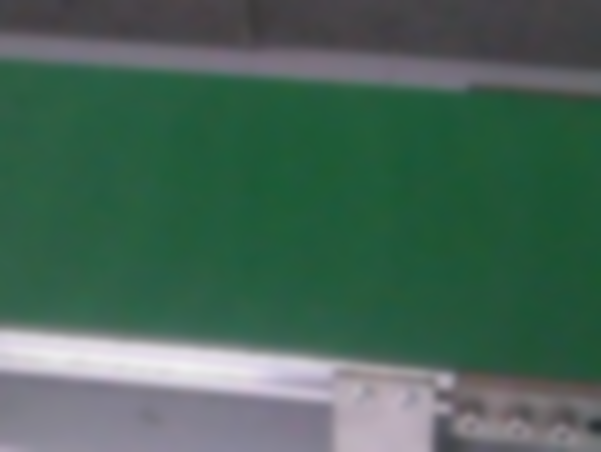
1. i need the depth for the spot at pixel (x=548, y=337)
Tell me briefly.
Around 38.7 cm.
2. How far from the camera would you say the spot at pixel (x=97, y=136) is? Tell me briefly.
Roughly 46.4 cm.
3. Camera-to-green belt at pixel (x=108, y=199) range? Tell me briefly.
It's roughly 43.8 cm from the lens.
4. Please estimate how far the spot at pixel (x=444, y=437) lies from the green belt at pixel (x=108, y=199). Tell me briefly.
They're about 15.5 cm apart.
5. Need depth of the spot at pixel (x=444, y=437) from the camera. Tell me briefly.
44.4 cm.
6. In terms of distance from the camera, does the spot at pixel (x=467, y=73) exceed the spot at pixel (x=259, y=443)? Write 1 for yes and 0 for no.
1
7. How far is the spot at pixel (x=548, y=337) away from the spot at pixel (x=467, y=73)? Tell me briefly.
Roughly 18.1 cm.
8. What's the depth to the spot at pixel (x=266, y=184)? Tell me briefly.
I'd say 44.1 cm.
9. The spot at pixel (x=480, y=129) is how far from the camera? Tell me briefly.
I'd estimate 46.1 cm.
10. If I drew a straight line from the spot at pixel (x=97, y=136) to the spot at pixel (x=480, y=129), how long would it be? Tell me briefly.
Around 15.6 cm.
